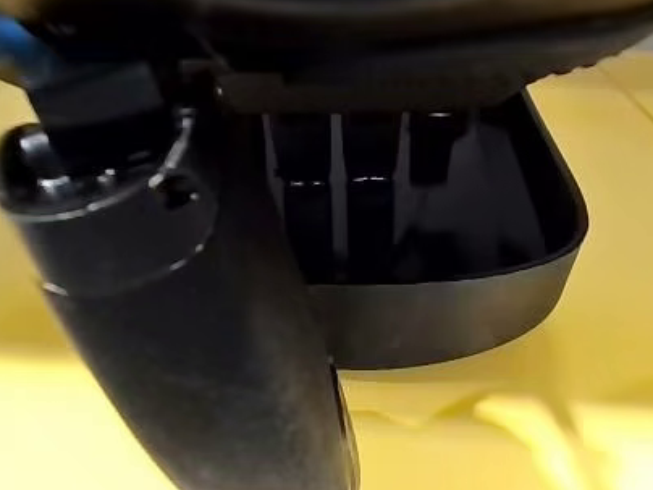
> Say whether pixel 2,28 is located less than 2.7 cm from the camera that shot this.
No.
> What is the depth value of pixel 26,232?
About 5.6 cm.
> How far off is pixel 387,395 from whoever took this picture?
About 14.1 cm.
> How far would I have to move to get from pixel 2,28 to pixel 561,361 in a straight line?
About 15.7 cm.
> how far away is pixel 351,44 from the camera in this shot
About 6.0 cm.
> Who's farther from the camera here, pixel 446,395 or pixel 172,104?
Pixel 446,395.
